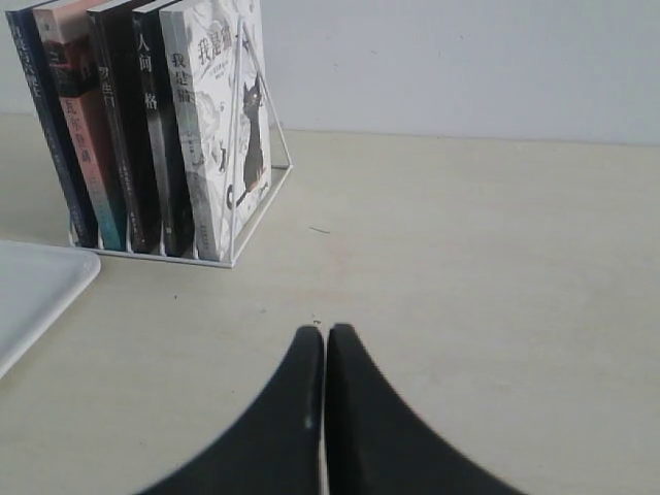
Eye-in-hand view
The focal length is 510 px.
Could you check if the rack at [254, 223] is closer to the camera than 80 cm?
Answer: Yep
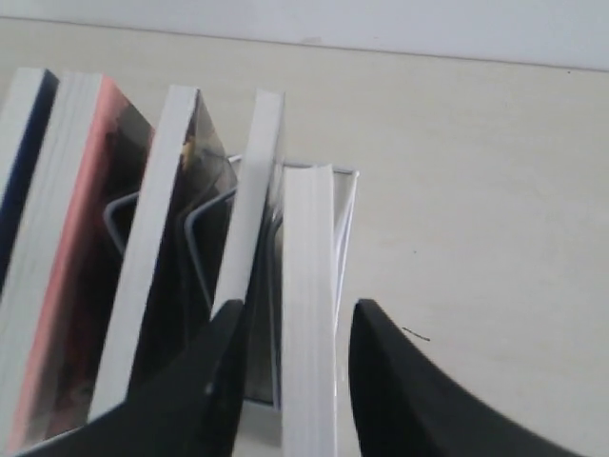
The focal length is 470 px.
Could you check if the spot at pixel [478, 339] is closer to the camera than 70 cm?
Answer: Yep
